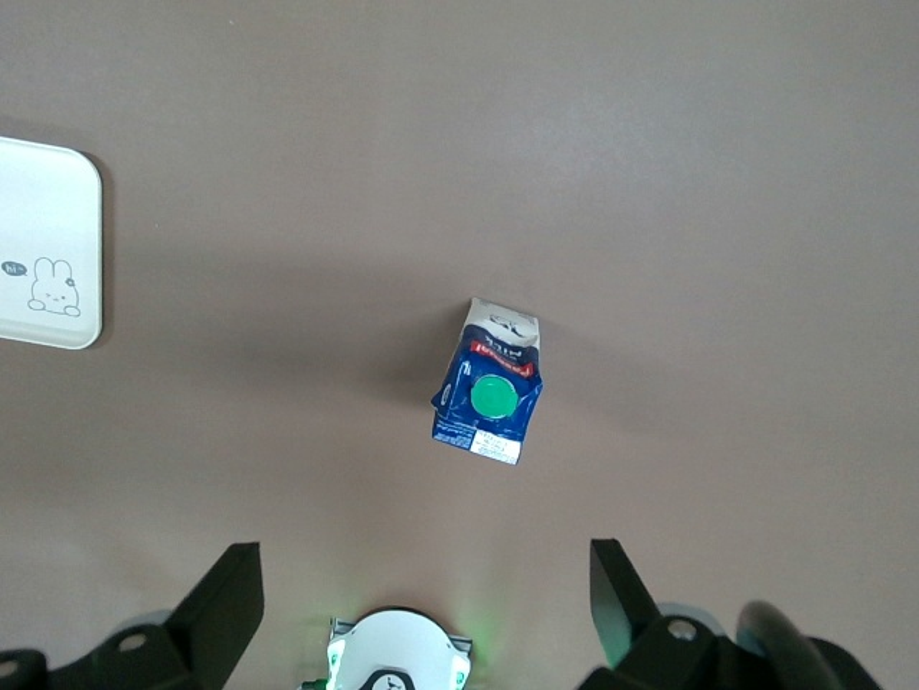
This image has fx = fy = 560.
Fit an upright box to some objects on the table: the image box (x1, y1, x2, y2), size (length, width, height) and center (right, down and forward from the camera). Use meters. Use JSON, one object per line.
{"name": "blue milk carton", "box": [432, 298, 543, 464], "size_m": [0.087, 0.074, 0.209], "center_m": [0.027, 0.017, 0.516]}

